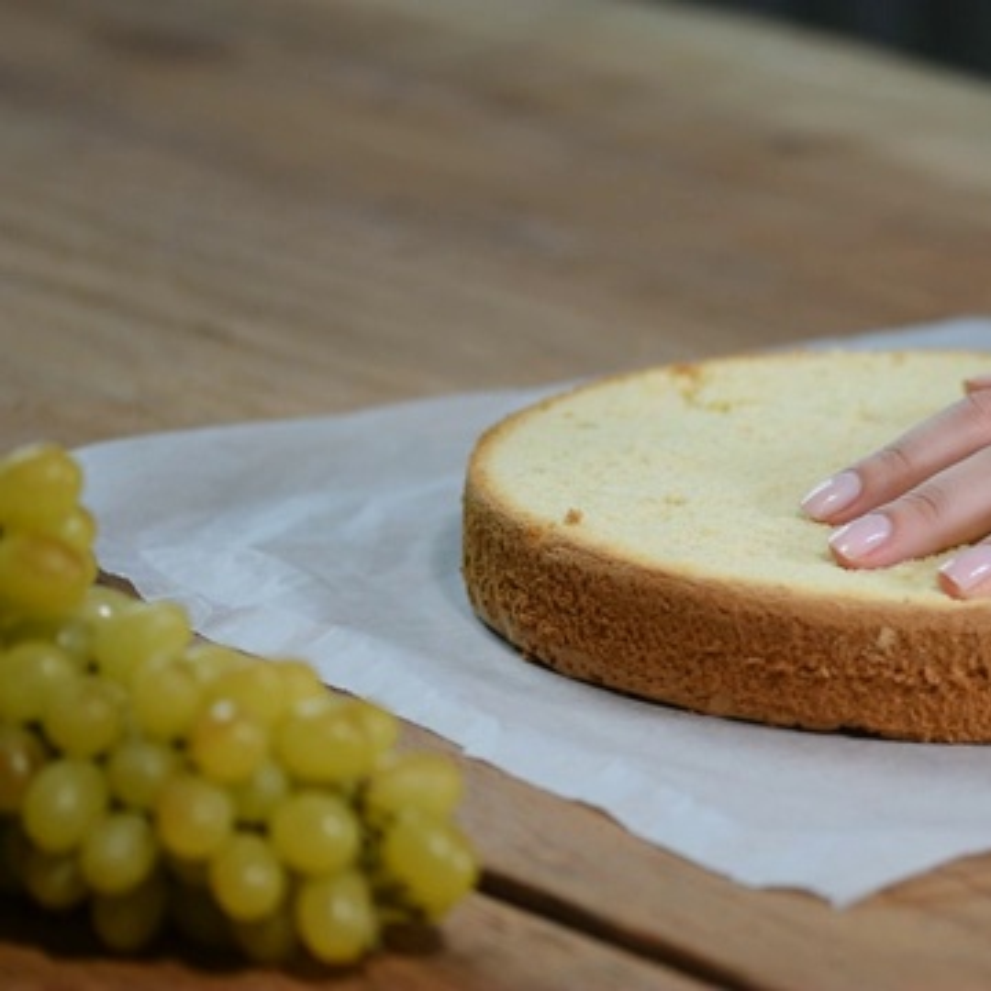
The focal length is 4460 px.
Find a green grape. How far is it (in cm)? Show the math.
Pixel: (428, 862)
Edges: (400, 816), (455, 904)
Apparent span = sqrt((455 - 400)^2 + (904 - 816)^2) = 104 px
Physical span ≈ 2.0 cm
Depth = focal length * physical span / apparent span = 4460 * 2.0 / 104 = 85.8 cm
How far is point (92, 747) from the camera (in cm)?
85.6
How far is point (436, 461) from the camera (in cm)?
118.3
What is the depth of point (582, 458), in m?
1.092
